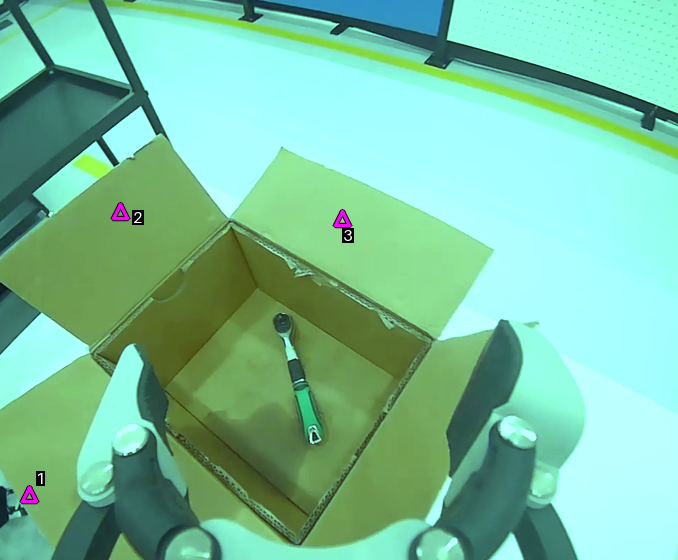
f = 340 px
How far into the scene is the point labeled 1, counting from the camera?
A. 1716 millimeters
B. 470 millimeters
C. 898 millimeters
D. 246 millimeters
D.
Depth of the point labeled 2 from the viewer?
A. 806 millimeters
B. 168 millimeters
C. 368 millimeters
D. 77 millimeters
C.
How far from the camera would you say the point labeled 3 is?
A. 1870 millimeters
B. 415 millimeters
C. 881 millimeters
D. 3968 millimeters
B.
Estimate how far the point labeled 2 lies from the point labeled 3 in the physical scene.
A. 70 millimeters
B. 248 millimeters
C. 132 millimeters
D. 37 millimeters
B.
